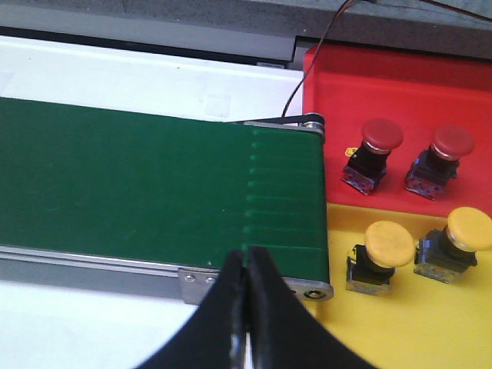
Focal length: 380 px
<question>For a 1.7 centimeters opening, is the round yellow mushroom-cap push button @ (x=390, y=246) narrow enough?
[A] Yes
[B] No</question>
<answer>[B]</answer>
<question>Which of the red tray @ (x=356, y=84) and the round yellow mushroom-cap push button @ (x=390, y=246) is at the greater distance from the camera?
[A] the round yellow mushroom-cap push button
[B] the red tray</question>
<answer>[B]</answer>
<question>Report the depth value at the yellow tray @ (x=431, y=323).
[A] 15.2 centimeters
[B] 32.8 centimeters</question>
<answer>[B]</answer>
